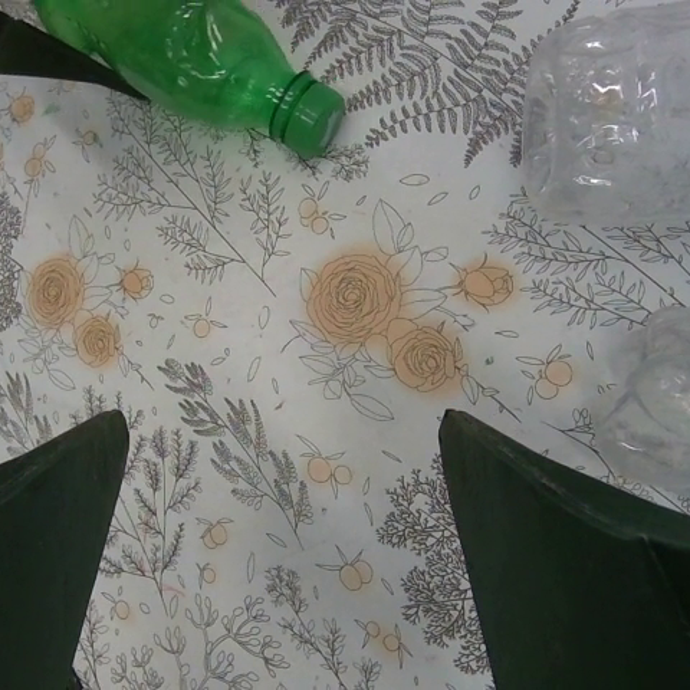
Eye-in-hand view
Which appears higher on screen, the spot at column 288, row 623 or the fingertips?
the fingertips

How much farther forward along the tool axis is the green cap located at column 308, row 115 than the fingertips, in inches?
5.8

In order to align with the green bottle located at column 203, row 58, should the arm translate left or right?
left

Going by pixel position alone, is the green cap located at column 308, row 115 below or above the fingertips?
above

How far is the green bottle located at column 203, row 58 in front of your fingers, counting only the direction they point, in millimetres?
163

